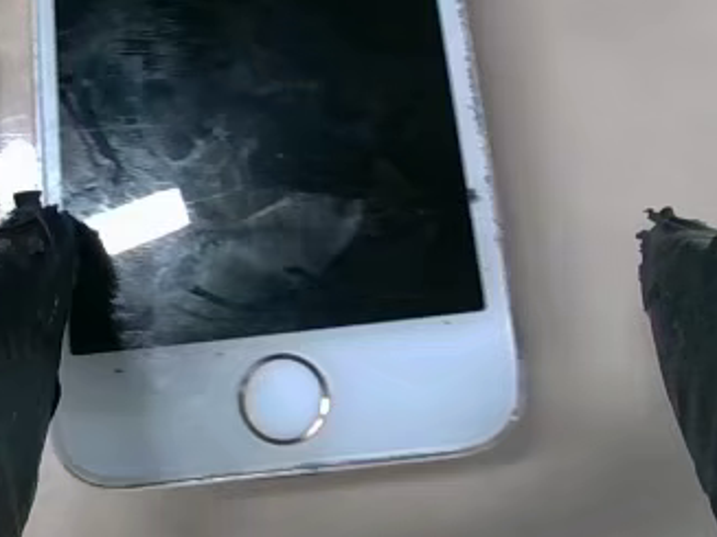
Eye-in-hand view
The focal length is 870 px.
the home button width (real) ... 0.010 metres
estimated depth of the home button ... 0.097 metres
